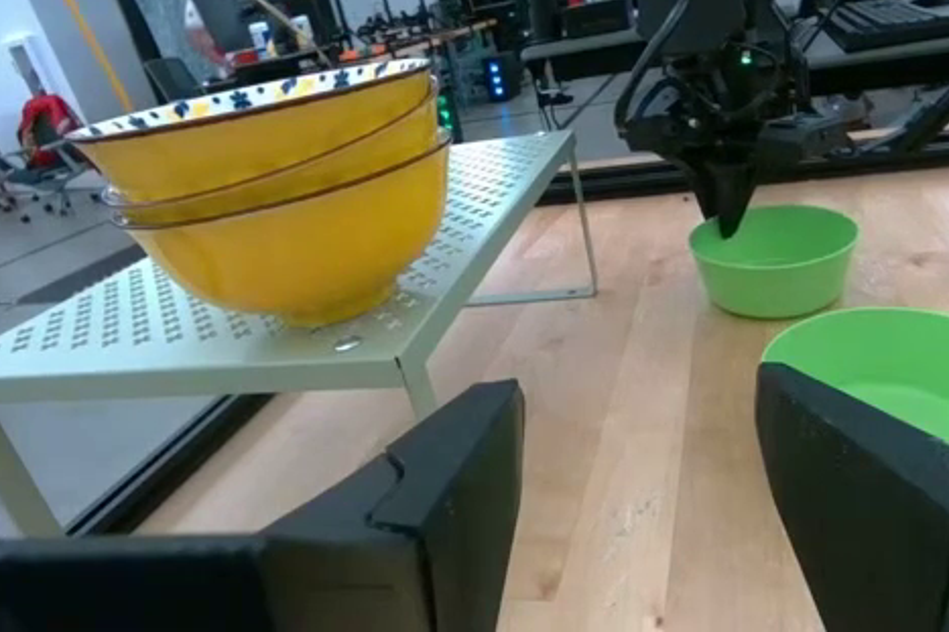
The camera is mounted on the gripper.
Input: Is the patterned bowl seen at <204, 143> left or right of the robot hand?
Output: left
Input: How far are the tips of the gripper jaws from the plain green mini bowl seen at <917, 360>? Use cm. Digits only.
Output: 29.5
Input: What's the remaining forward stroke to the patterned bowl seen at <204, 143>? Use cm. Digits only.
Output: 8.7
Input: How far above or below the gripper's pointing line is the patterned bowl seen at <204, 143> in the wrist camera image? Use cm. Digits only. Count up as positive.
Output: +2.7
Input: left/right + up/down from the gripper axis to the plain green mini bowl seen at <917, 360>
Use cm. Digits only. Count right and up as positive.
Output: [+17.2, -10.7]
